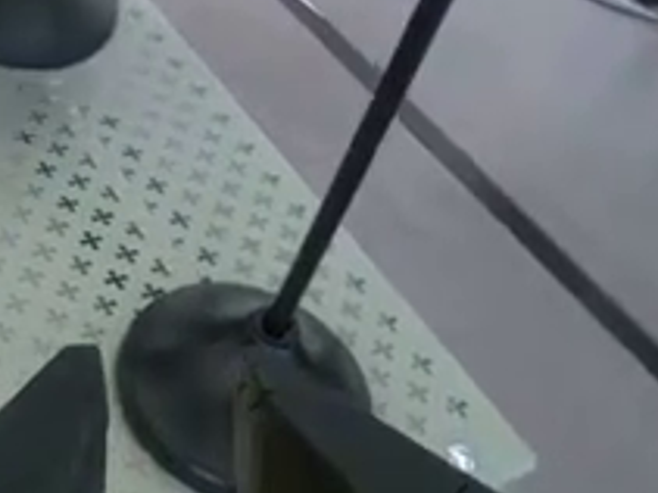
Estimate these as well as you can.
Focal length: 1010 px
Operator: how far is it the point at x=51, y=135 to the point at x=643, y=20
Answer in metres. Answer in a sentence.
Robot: The estimated distance from the point at x=643, y=20 to the point at x=51, y=135 is 2.81m.
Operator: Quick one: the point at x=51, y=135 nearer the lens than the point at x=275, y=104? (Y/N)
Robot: Y
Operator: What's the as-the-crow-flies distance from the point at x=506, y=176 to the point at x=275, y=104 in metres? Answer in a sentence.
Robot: The distance separating the point at x=506, y=176 and the point at x=275, y=104 is roughly 0.49m.
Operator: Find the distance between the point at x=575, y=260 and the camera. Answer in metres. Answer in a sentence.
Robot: Looking through the camera, the point at x=575, y=260 is about 2.07m away.
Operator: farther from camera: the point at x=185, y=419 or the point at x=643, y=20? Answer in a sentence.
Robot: Between the point at x=185, y=419 and the point at x=643, y=20, the greater distance from the camera belongs to the point at x=643, y=20.
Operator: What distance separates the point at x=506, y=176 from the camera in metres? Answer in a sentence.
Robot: Along the camera's viewing axis, the point at x=506, y=176 is 2.19m out.
